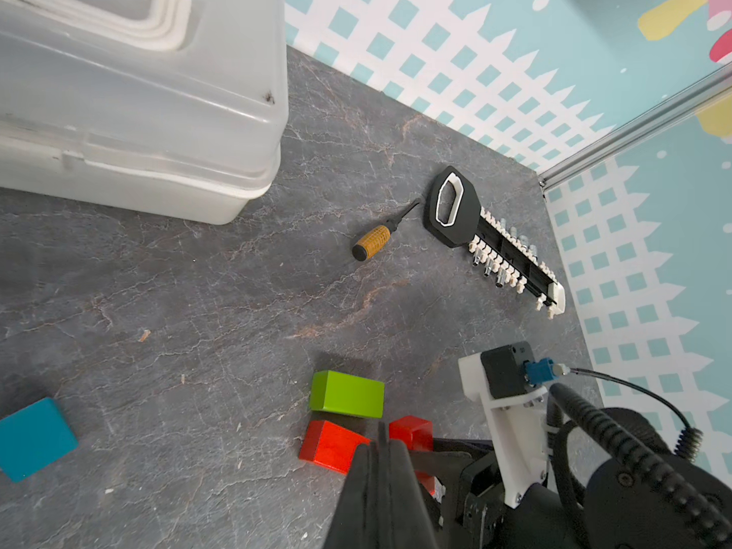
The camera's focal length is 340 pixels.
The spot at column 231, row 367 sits 11 inches from the camera.
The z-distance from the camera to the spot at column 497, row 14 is 18 inches.
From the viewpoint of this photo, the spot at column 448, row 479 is 10 inches away.
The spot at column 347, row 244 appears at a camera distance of 15 inches.
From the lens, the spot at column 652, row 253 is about 25 inches away.
